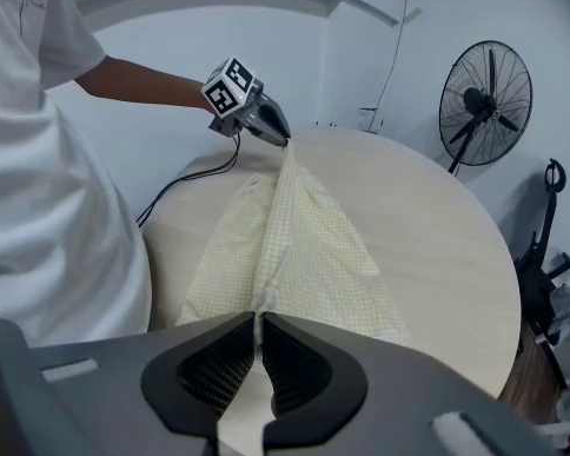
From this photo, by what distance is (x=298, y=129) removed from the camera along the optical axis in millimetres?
684

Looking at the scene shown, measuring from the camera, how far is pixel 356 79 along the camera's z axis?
1061 millimetres

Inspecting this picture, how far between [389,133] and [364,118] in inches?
12.34

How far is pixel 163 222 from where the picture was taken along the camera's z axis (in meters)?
0.330

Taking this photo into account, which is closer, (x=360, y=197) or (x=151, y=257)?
(x=151, y=257)

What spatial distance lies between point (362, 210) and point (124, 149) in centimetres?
104.7

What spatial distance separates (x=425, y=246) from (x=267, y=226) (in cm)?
31.7

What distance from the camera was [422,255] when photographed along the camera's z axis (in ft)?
0.987

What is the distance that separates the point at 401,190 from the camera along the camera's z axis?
0.432 meters

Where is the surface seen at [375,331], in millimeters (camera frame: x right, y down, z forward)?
(123, 137, 209)

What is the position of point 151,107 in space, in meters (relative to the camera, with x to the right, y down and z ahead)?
(-0.610, -0.571, 0.597)

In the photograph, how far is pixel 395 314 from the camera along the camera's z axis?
0.229 meters

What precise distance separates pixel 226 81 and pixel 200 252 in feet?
0.971

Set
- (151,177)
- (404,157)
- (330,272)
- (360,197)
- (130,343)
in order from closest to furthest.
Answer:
(130,343) < (330,272) < (360,197) < (404,157) < (151,177)

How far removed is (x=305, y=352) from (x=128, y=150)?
1068 millimetres

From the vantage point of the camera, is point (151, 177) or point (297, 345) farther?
point (151, 177)

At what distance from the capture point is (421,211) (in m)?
0.382

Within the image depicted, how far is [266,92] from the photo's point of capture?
89.5cm

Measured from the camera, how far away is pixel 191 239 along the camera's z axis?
303mm

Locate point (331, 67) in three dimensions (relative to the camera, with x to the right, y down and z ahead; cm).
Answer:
(34.3, -107.1, 95.0)

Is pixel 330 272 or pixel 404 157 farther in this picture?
pixel 404 157

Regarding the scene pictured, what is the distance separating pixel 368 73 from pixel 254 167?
136.6 cm

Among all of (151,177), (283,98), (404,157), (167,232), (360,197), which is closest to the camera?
(167,232)
